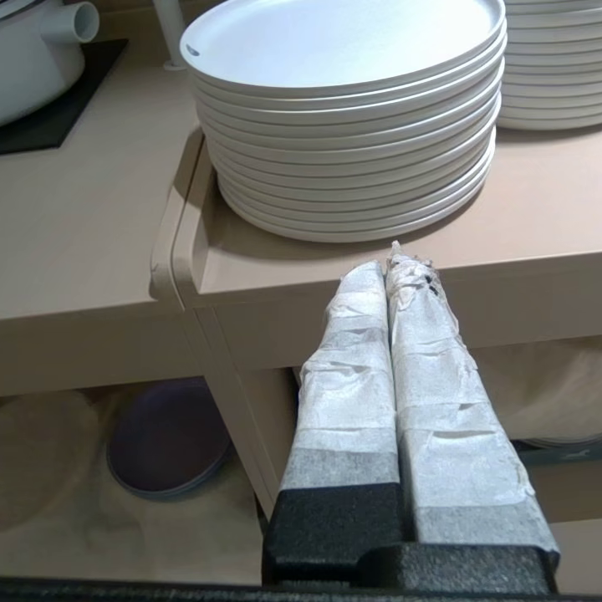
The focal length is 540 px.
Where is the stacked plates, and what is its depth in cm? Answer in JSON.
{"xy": [347, 108], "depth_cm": 32.8}
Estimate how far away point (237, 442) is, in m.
0.555
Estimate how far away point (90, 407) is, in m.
0.840
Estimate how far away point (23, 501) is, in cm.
75.7
